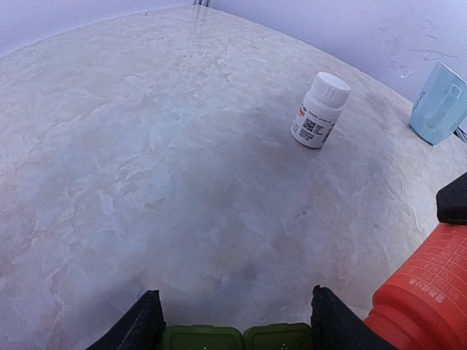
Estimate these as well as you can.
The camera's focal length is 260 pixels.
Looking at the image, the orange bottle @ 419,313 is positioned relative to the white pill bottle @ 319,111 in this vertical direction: down.
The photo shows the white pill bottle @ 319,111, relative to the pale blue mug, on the left.
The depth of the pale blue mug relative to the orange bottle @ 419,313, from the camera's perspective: farther.
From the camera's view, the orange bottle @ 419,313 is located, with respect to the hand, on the right.
